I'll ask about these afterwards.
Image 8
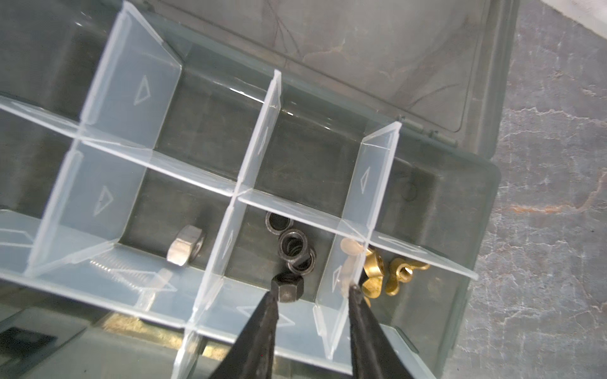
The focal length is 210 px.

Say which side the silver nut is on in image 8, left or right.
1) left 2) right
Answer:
1) left
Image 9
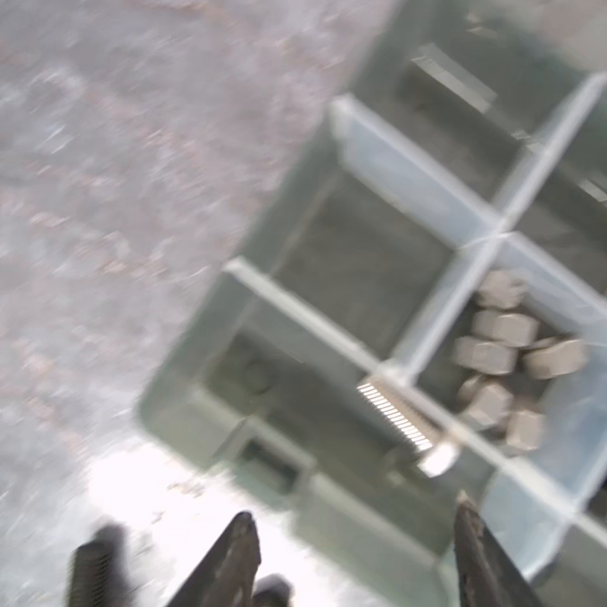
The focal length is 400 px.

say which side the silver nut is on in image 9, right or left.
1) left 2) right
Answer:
2) right
